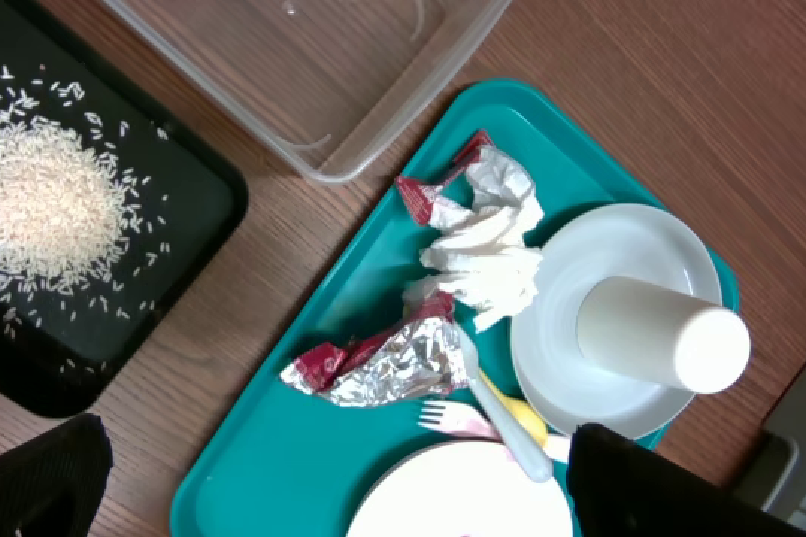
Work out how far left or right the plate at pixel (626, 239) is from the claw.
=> right by 8.8 inches
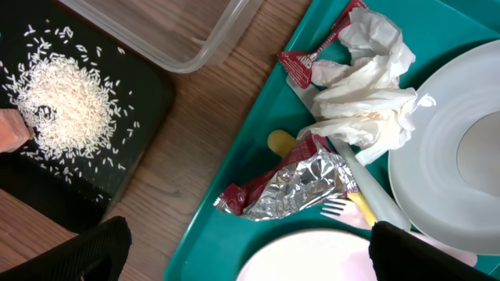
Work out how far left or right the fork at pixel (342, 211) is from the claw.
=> right by 3.5 inches
